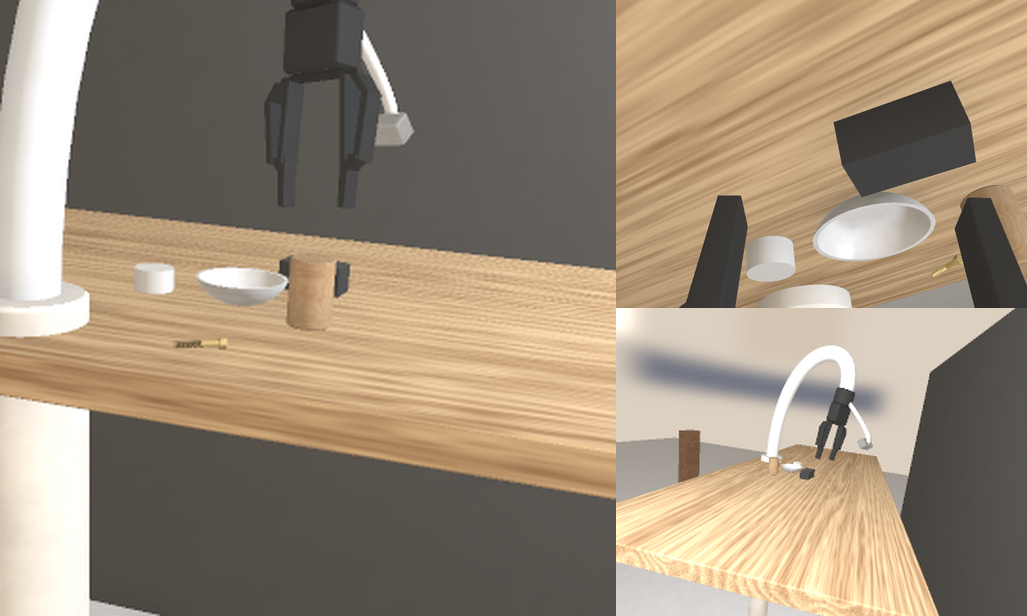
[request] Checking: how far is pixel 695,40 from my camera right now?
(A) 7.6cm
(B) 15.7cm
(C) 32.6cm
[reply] (B) 15.7cm
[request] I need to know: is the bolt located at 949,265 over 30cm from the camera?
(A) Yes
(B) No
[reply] (A) Yes
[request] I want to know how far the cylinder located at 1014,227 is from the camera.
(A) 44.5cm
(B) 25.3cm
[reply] (B) 25.3cm
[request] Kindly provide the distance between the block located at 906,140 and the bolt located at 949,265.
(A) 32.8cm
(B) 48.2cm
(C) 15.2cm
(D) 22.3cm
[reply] (D) 22.3cm
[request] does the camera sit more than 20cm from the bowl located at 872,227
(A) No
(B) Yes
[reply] (B) Yes
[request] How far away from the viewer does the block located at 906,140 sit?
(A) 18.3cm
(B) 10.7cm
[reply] (A) 18.3cm
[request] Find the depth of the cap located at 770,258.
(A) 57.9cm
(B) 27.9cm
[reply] (B) 27.9cm
